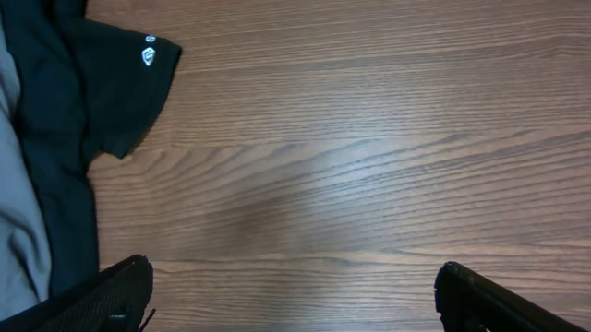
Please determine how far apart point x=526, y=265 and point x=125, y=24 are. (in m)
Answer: Roughly 0.527 metres.
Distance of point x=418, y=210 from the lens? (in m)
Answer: That's 0.321 metres.
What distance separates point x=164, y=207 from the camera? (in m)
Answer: 0.335 metres or so.
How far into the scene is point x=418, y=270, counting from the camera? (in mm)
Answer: The camera is 316 millimetres from point x=418, y=270.
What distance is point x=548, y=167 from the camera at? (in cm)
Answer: Estimated at 31.9 centimetres.
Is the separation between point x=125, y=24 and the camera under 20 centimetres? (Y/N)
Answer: N.
